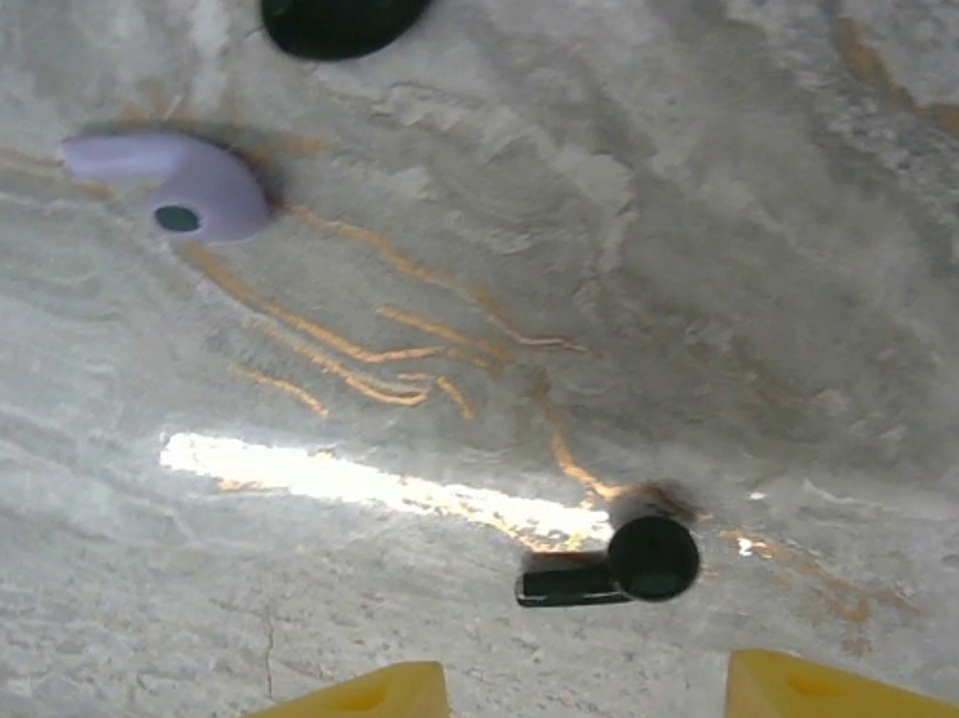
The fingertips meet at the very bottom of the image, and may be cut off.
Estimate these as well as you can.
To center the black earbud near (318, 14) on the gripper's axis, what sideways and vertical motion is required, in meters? Left by 0.034 m / up by 0.077 m
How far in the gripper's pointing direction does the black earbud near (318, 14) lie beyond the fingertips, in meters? 0.039 m
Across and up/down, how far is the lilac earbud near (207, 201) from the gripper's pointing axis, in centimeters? Left by 5.2 cm / up by 5.4 cm
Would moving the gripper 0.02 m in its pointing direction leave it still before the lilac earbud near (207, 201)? Yep
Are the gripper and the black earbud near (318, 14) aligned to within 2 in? Nope
